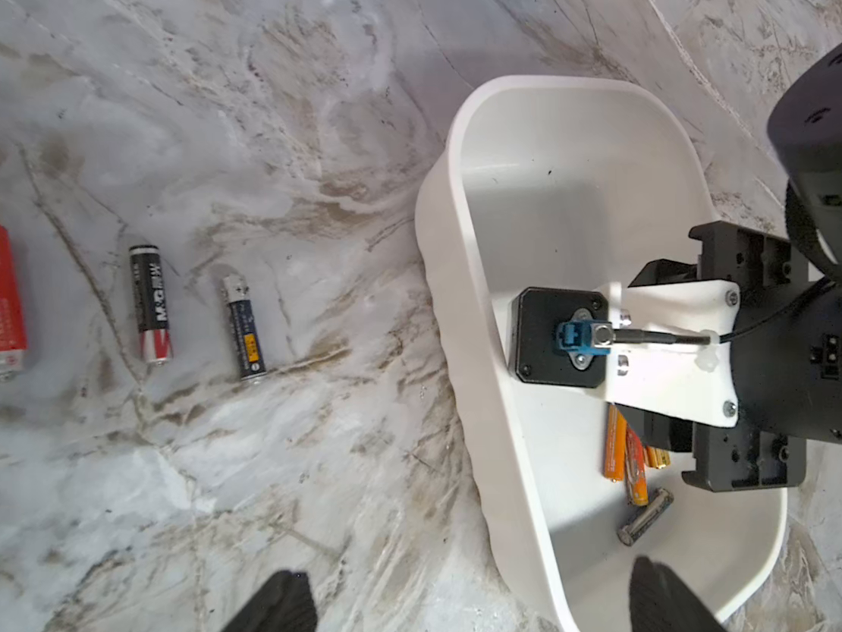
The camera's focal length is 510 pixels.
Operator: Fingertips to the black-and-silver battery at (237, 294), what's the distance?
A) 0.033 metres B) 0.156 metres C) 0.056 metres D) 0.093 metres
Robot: B
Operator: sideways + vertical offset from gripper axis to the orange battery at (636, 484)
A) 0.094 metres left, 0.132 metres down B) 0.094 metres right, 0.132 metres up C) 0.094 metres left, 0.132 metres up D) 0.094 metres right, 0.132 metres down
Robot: D
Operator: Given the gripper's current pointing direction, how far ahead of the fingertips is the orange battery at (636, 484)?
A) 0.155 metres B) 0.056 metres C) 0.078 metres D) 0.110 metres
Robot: A
